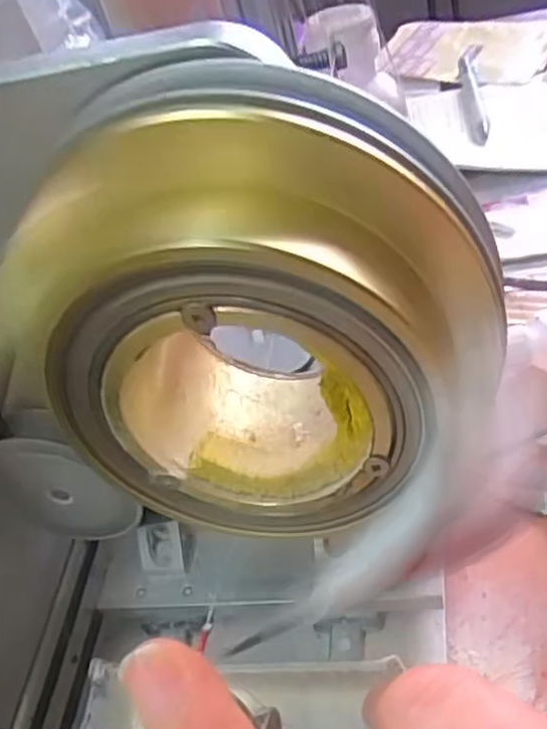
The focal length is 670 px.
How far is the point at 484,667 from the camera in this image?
0.240 m

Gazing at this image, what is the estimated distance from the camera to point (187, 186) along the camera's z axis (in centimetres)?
15.0

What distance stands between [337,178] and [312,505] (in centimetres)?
8.4

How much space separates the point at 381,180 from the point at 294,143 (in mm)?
18

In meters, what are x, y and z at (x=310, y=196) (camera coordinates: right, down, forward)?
(0.009, -0.031, 0.146)

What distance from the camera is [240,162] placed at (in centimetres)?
14.5

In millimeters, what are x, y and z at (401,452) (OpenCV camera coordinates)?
(32, 23, 165)

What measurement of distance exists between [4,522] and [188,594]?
0.078 m

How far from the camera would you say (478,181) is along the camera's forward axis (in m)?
0.489

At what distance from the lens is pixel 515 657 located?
23.9 cm

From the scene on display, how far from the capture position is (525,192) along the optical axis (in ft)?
1.571

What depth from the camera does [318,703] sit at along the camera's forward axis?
23.5 cm

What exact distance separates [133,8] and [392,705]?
0.434m

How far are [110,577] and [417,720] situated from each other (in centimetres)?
20.0

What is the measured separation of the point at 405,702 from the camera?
0.102 m

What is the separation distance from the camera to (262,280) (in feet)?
0.452

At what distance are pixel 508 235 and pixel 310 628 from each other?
30.0 centimetres

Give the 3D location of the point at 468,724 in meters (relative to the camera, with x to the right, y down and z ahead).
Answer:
(0.031, 0.058, 0.095)
